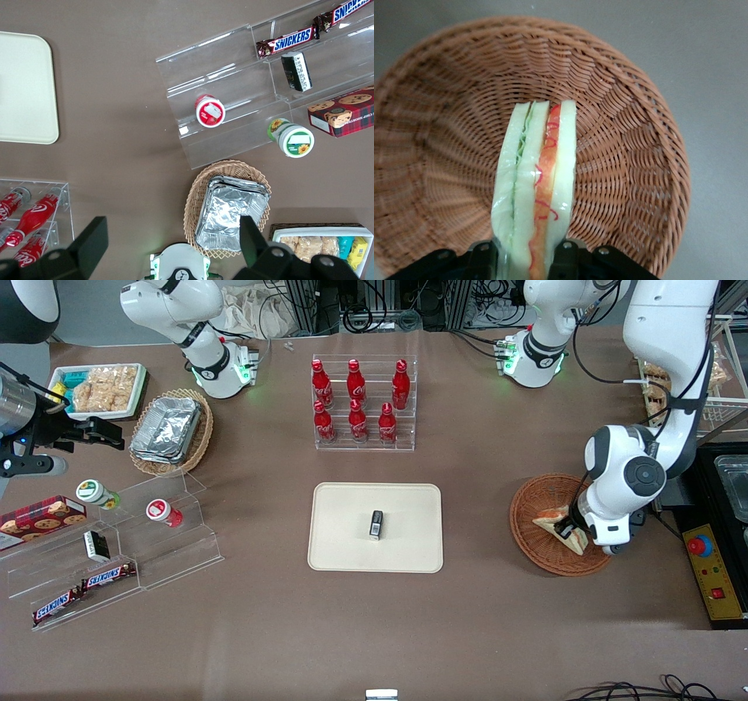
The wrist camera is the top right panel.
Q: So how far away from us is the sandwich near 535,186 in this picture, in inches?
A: 5.1
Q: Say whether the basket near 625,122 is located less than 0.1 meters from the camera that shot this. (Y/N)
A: N
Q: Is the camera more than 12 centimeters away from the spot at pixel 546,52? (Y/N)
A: Y
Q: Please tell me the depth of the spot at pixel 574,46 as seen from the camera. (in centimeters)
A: 17.3
